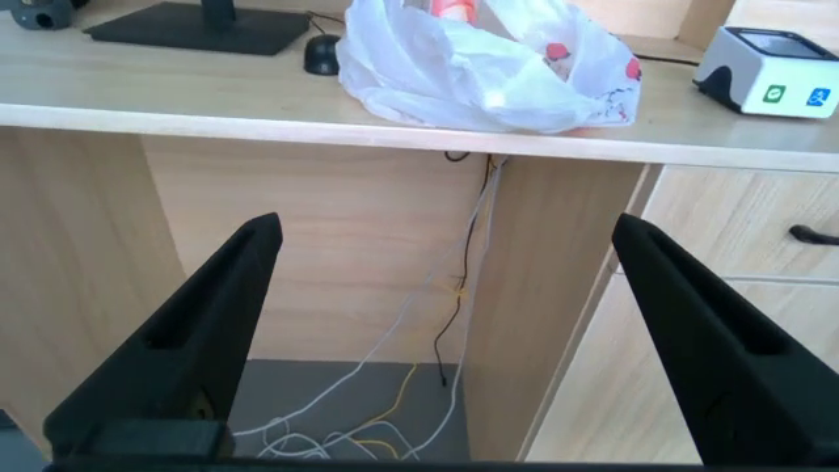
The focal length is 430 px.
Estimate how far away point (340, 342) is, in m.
1.146
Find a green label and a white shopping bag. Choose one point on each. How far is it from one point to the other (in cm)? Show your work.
Green label: pixel (776, 91), depth: about 42.3 cm
White shopping bag: pixel (540, 76), depth: about 32.0 cm
Difference across the image: about 26.6 cm
Depth difference = 42.3 - 32.0 = 10.3 cm
Total distance = sqrt(difference across the image^2 + depth difference^2) = sqrt(26.6^2 + 10.3^2) = 28.5 cm
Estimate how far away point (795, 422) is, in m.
0.068
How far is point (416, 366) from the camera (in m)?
1.162
